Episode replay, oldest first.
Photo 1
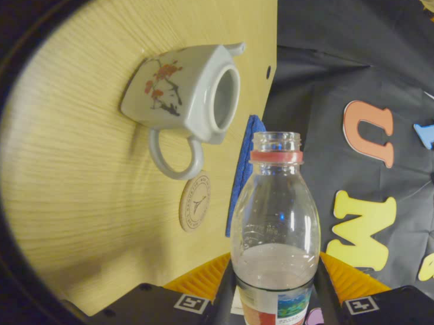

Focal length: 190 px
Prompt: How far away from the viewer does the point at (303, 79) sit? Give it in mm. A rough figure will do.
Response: 776

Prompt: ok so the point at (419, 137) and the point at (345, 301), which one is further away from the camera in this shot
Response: point at (419, 137)

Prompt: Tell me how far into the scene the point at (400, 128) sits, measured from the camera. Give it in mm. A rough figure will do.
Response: 633

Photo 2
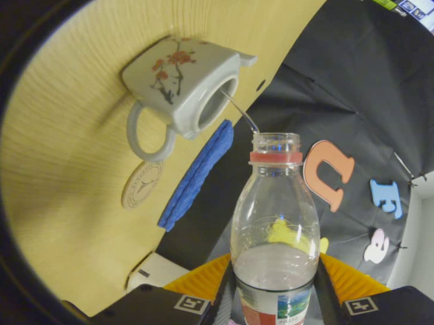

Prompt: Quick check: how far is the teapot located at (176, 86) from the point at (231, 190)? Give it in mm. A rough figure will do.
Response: 654

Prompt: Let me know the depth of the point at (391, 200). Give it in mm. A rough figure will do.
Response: 874

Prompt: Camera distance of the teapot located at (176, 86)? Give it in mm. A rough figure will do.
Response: 85

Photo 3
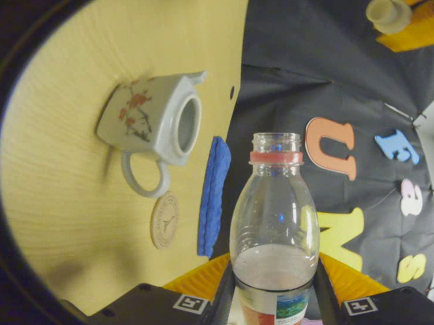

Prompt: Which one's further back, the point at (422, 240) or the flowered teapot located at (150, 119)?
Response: point at (422, 240)

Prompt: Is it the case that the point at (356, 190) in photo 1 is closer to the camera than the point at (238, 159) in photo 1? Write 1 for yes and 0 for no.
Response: 0

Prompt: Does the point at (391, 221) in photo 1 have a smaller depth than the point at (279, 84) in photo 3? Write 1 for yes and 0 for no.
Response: 1

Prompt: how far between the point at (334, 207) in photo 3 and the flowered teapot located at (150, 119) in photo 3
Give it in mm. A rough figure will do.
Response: 813

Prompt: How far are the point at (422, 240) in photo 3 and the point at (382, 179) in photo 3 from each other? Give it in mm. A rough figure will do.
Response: 569

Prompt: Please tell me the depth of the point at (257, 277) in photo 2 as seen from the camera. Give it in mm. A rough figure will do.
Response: 97

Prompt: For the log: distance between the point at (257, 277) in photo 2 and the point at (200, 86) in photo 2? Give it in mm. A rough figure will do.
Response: 126

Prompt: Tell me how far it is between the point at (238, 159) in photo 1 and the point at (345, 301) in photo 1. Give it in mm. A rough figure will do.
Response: 434

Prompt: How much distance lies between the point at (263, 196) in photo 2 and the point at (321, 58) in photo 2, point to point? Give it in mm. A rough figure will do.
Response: 953

